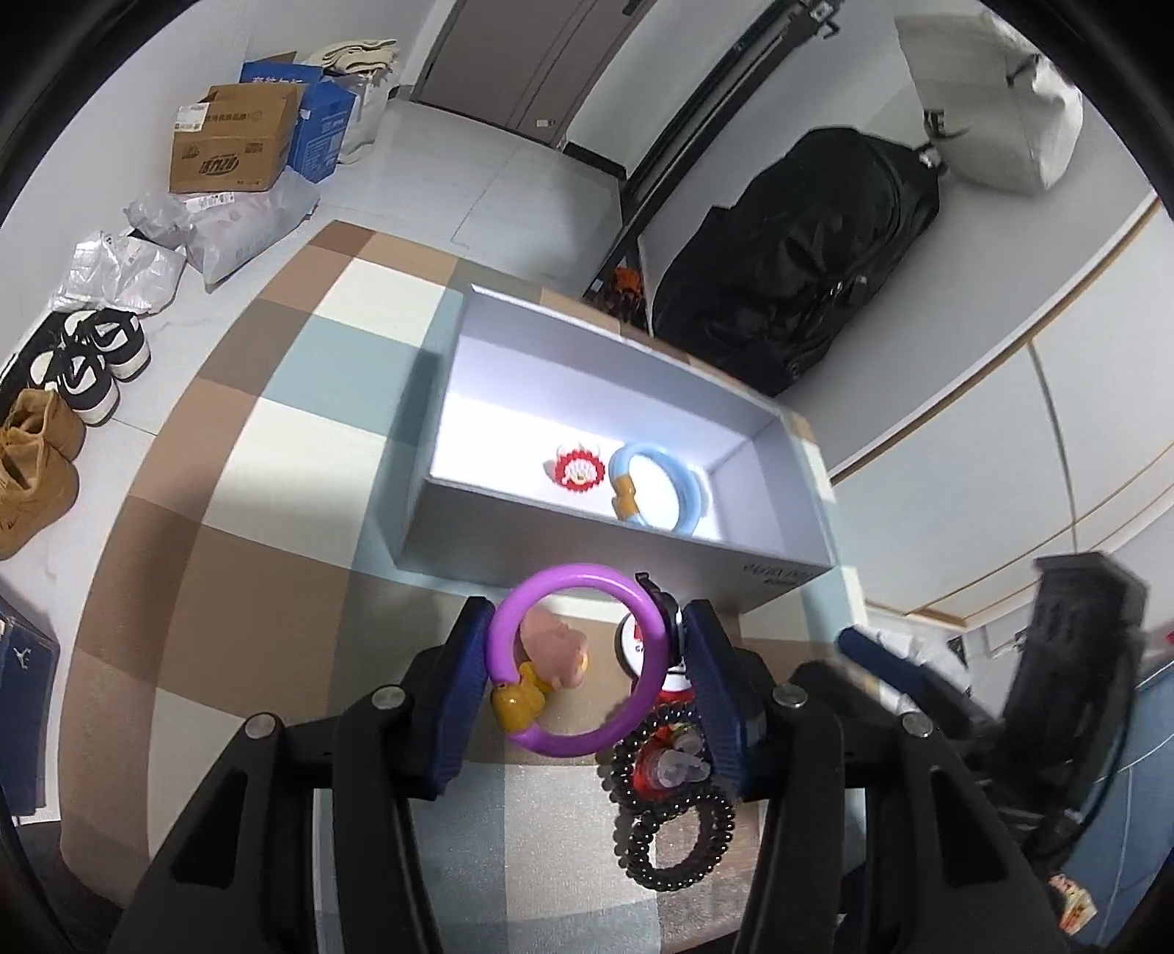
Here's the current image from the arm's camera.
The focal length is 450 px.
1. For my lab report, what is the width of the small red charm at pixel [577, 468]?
2.3 cm.
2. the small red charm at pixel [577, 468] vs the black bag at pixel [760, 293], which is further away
The black bag.
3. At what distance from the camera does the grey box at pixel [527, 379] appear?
20.4 cm.
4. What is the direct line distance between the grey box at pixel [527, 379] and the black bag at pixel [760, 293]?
38.3 cm.
